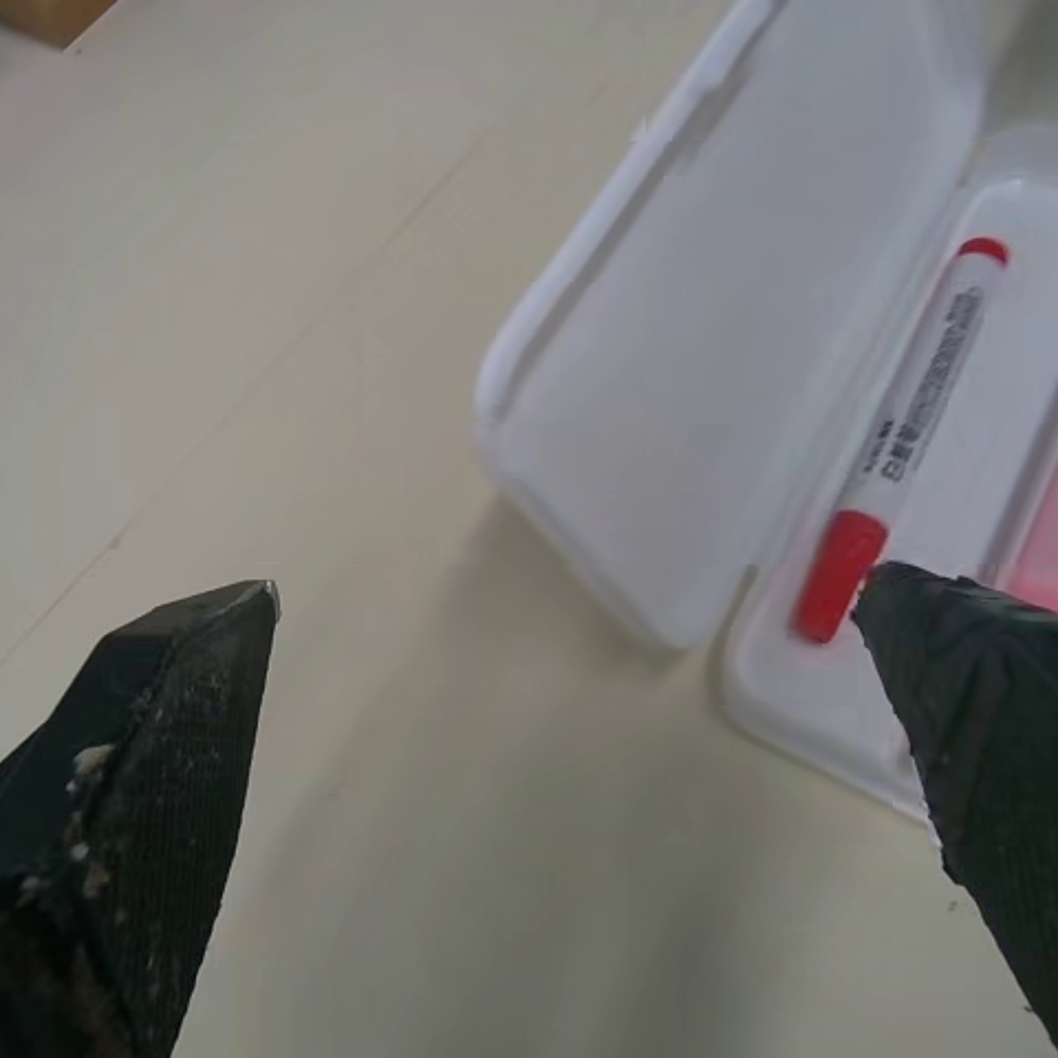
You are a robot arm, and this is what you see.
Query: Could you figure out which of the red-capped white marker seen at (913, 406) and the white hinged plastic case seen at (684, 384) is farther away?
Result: Of the red-capped white marker seen at (913, 406) and the white hinged plastic case seen at (684, 384), the one sitting further away is the red-capped white marker.
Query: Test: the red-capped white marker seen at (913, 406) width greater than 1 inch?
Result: No
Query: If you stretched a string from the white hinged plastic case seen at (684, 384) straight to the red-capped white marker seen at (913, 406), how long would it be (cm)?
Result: The white hinged plastic case seen at (684, 384) and the red-capped white marker seen at (913, 406) sit about 7.1 centimetres from each other.
